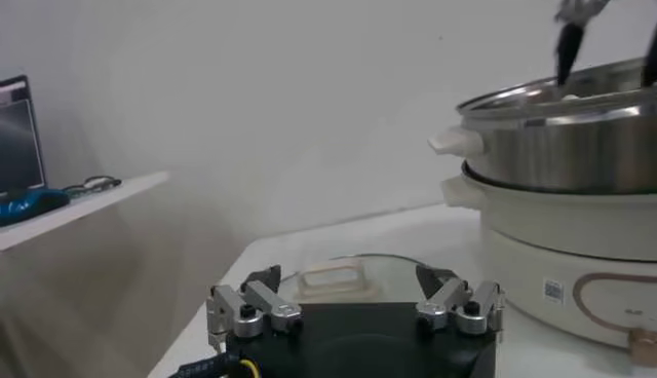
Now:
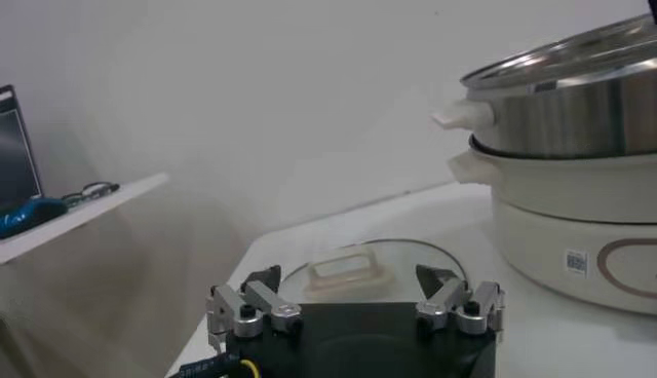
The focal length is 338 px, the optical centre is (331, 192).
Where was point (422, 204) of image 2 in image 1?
[415, 222]
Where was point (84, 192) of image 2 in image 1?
[86, 185]
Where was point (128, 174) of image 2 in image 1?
[129, 170]
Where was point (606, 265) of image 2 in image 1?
[580, 296]
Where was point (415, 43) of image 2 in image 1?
[419, 65]
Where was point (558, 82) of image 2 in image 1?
[547, 120]
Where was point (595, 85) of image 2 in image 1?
[581, 126]
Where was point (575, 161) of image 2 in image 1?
[556, 195]
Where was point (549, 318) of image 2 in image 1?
[526, 344]
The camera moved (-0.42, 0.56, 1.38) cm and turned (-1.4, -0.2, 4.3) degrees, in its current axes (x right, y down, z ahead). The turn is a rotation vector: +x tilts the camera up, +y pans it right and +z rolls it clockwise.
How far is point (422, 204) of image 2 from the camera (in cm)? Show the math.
Same point in image 1: (415, 222)
Lens distortion: small
Without the rotation = (415, 222) rotated by (1.4, 0.2, -4.3) degrees = (418, 207)
Disparity in x = 418 - 422 = -4 px, too small to triangulate
Depth: about 64.2 cm
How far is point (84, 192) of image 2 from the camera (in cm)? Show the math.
Same point in image 1: (86, 185)
Lens distortion: small
Without the rotation = (86, 185) rotated by (1.4, 0.2, -4.3) degrees = (88, 195)
Disparity in x = 88 - 84 = 4 px, too small to triangulate
Depth: about 60.5 cm
